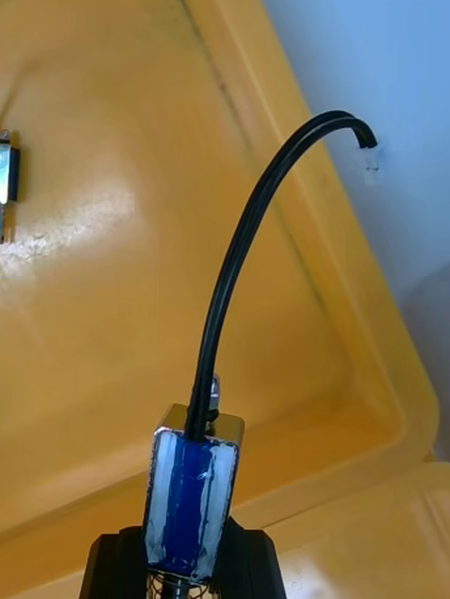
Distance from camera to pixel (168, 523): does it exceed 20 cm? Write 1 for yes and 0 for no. 0
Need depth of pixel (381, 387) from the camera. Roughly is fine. 23 cm
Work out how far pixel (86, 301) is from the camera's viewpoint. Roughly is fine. 28 cm
